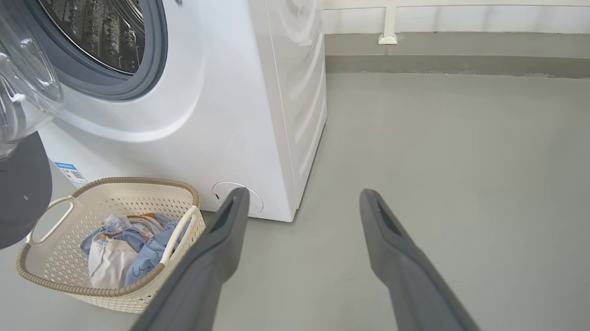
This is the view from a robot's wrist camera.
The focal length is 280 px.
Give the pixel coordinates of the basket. x=103, y=204
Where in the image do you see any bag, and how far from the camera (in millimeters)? I don't see the bag anywhere in the frame.
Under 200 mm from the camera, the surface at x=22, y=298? no
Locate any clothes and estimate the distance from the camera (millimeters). x=125, y=248, 508 mm
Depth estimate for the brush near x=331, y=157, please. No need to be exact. This image doesn't seem to have a brush in it.
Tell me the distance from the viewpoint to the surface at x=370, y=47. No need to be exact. ~1056 mm
